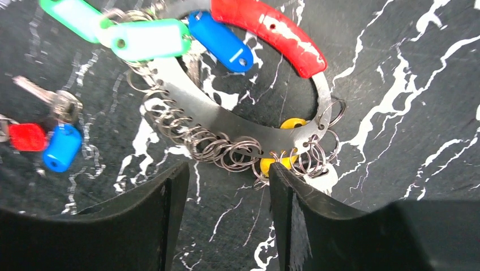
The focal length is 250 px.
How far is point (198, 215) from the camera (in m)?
0.207
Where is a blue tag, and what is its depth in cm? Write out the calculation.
Pixel: (214, 35)
Opposite edges: (210, 51), (230, 30)
Size in pixels = √((230 - 210)² + (51 - 30)²) = 29 px
True size ≈ 1.9 cm
Depth = focal length · true size / size in pixels = 250 · 1.9 / 29 = 16.4 cm
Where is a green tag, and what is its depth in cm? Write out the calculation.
Pixel: (145, 39)
Opposite edges: (111, 44), (189, 35)
Size in pixels = √((189 - 111)² + (44 - 35)²) = 79 px
True size ≈ 4.8 cm
Depth = focal length · true size / size in pixels = 250 · 4.8 / 79 = 15.2 cm
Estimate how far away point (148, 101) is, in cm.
18.1
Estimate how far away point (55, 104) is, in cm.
18.7
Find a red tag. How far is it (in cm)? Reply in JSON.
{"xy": [27, 134], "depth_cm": 18.9}
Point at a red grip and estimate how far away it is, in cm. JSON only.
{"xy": [249, 14], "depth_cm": 14.5}
